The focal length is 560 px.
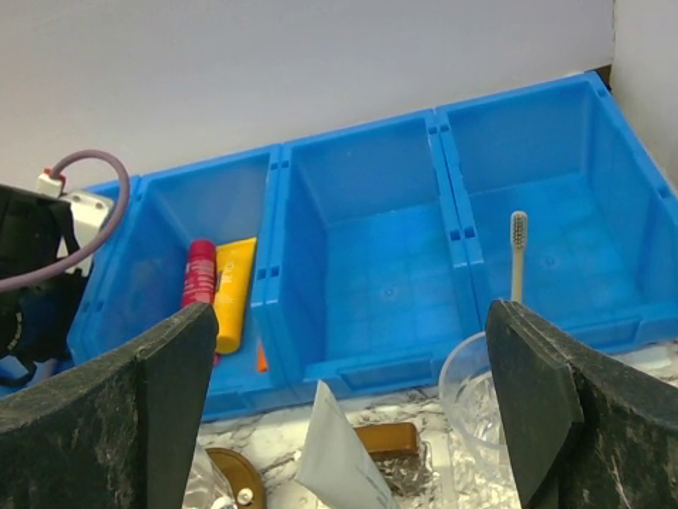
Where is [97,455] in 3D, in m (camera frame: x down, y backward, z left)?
(0.030, -0.086, 0.036)

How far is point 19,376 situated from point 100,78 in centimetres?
37.1

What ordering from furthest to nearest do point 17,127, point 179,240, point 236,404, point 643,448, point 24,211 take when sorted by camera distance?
point 17,127, point 179,240, point 236,404, point 24,211, point 643,448

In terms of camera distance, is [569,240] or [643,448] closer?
[643,448]

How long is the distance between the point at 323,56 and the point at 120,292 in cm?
36.3

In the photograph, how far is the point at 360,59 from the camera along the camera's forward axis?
2.209 ft

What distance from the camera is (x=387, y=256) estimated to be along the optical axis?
1.848ft

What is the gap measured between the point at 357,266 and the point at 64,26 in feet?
1.392

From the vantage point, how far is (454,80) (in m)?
0.698

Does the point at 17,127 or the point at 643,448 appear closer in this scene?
the point at 643,448

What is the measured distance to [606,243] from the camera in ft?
1.626

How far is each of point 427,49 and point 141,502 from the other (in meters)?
0.652

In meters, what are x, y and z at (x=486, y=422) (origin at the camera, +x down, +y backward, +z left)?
(0.125, -0.412, -0.110)

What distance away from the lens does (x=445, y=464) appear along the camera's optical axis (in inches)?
16.24

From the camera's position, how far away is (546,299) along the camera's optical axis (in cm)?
47.5

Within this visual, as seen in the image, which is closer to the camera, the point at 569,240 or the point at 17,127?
the point at 569,240

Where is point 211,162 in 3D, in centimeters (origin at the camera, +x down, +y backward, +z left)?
(-9.3, -57.3, 12.8)

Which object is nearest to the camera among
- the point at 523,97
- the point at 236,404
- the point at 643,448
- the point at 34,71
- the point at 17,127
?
the point at 643,448

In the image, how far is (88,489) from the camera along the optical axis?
84mm

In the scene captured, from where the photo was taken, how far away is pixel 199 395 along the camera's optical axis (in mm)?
136

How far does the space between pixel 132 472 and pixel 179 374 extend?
0.026 meters

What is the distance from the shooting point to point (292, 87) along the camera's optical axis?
696mm

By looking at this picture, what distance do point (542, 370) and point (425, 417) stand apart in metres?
0.359
